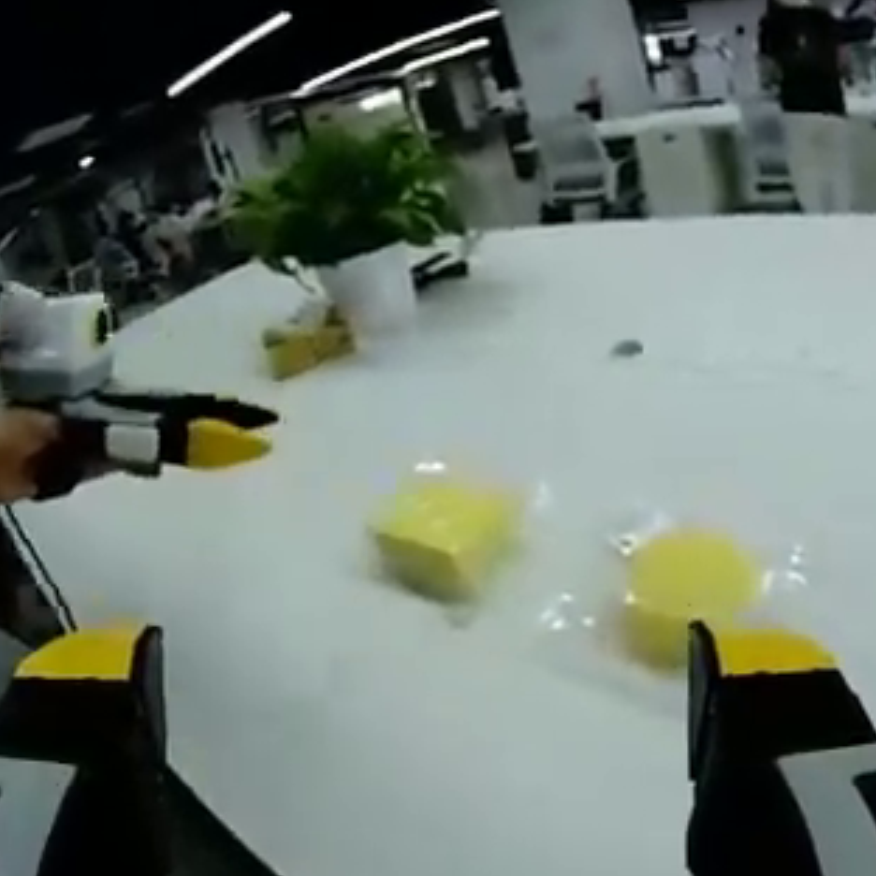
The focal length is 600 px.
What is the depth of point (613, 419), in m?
0.532
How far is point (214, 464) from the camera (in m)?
0.346
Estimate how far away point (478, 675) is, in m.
0.323
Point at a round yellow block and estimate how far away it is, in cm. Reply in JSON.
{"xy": [694, 588], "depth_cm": 28.8}
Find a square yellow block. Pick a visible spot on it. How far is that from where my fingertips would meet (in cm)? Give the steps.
Where the fingertips would meet: at (472, 615), depth ≈ 12.8 cm
Square yellow block: at (442, 534), depth ≈ 39.6 cm
Ahead = object depth − fingertip depth = 39.6 − 12.8 = 26.8 cm
Right of the fingertips ≈ 0.2 cm
Down from the fingertips ≈ 5.5 cm
Total distance = √(ahead² + right² + down²) = √(26.8² + 0.2² + 5.5²) = 27.4 cm
